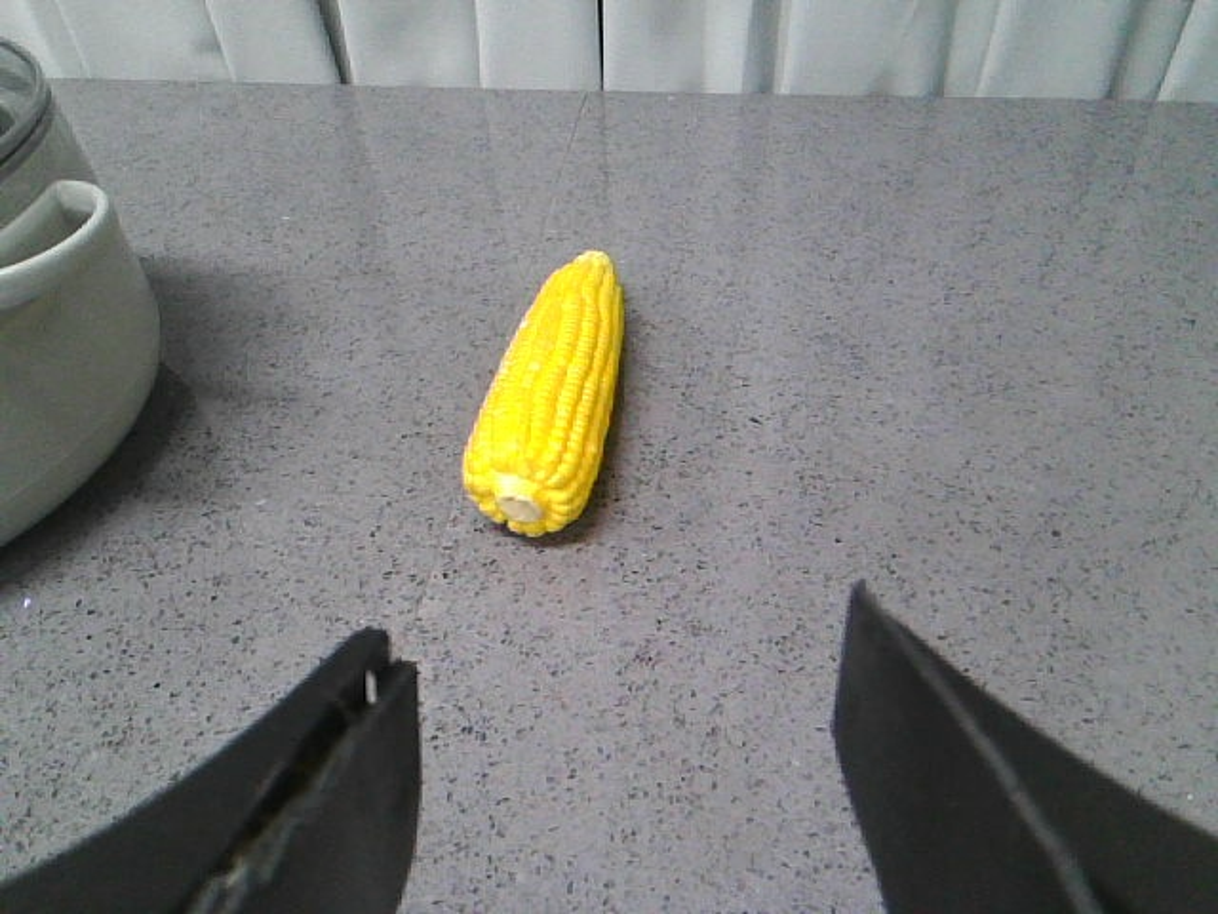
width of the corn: 4.8 centimetres
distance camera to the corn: 34.6 centimetres
